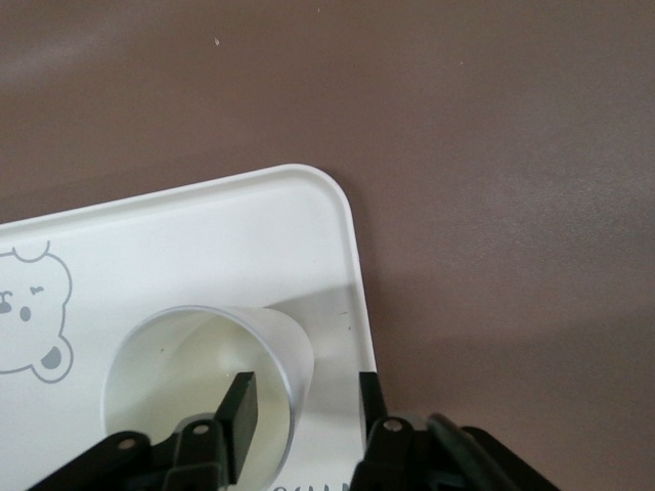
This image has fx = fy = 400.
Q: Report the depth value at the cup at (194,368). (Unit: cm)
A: About 20.0 centimetres from the camera.
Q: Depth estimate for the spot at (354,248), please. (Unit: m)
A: 0.214 metres, roughly.
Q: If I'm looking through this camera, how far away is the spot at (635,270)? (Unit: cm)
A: About 19.8 centimetres from the camera.
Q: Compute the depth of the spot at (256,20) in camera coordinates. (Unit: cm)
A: Looks like 23.8 centimetres.
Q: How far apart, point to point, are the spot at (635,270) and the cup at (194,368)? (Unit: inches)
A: About 9.0 inches.
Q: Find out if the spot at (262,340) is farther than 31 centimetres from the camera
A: no
